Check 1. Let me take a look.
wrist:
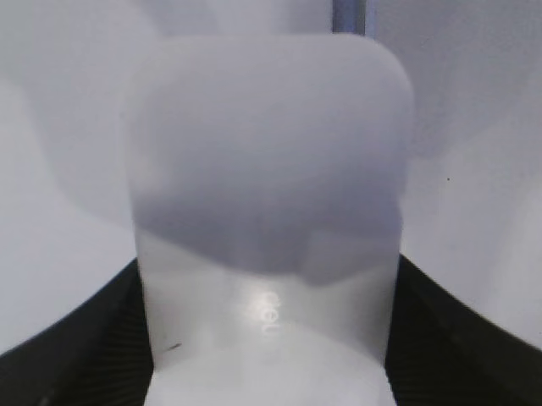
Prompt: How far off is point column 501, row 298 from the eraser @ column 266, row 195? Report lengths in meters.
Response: 0.220

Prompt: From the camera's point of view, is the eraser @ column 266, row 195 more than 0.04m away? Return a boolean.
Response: true

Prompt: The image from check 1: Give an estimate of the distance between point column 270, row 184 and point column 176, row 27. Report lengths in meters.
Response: 0.109

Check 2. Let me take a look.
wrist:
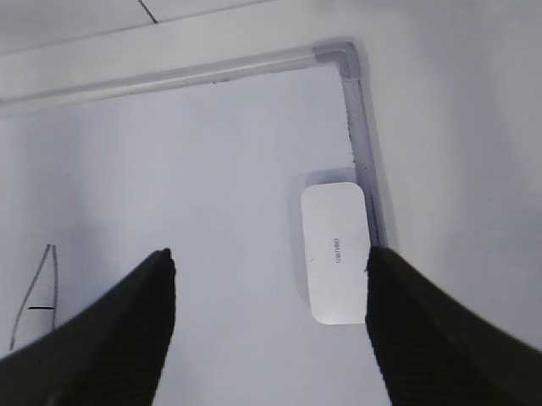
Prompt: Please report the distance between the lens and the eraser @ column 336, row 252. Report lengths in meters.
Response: 0.404

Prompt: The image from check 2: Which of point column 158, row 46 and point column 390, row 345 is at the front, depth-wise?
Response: point column 390, row 345

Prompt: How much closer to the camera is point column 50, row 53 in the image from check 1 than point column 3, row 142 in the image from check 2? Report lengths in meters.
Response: 0.359

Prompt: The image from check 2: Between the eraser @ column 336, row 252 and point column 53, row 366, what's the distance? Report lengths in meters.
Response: 0.353

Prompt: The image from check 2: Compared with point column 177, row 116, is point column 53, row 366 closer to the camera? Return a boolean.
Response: true

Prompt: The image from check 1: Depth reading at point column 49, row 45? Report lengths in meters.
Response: 0.170

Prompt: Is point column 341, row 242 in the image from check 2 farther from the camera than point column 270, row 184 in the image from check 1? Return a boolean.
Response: true

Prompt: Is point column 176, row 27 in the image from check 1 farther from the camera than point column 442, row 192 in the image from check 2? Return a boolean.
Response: false

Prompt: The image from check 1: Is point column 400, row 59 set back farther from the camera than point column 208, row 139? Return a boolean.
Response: true

